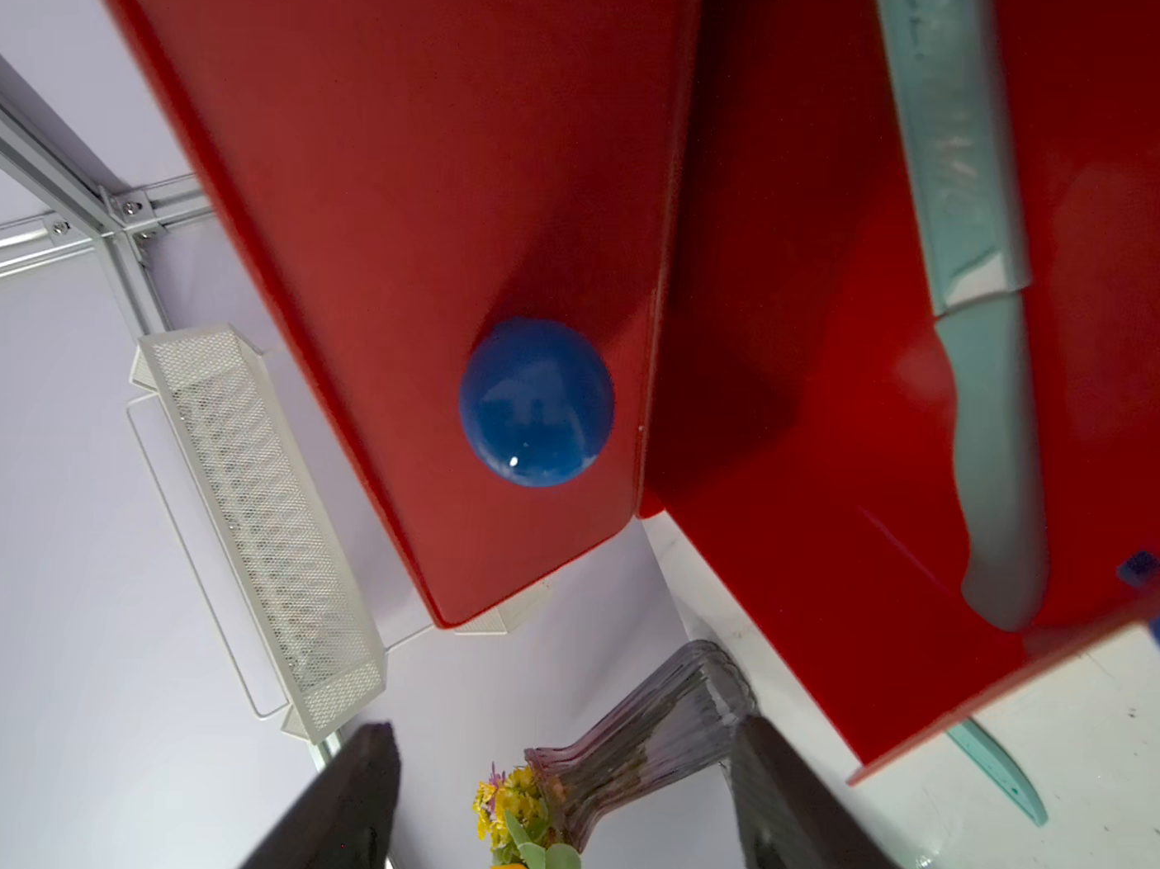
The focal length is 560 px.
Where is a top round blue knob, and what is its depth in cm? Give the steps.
Location: (535, 385)
Edges: (500, 475), (572, 331)
Size in the image = sqrt((572 - 500)^2 + (475 - 331)^2) = 161 px
True size: about 3.0 cm
Depth = focal length * true size / size in the image = 560 * 3.0 / 161 = 10.4 cm
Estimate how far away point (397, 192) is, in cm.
8.6
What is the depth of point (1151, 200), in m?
0.092
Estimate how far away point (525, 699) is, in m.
0.633
